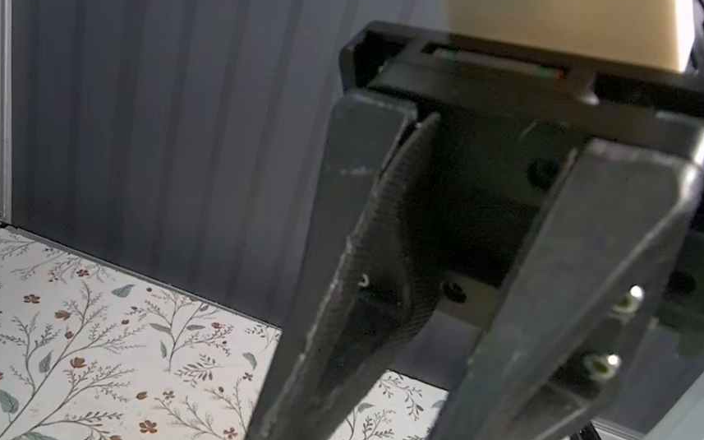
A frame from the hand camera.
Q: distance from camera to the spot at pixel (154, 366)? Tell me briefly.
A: The depth of the spot at pixel (154, 366) is 0.579m.
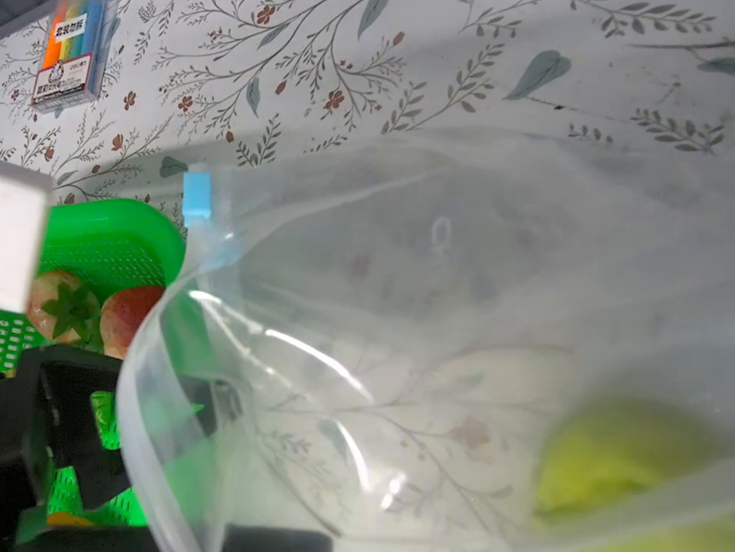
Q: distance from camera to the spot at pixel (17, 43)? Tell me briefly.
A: The depth of the spot at pixel (17, 43) is 0.526m.
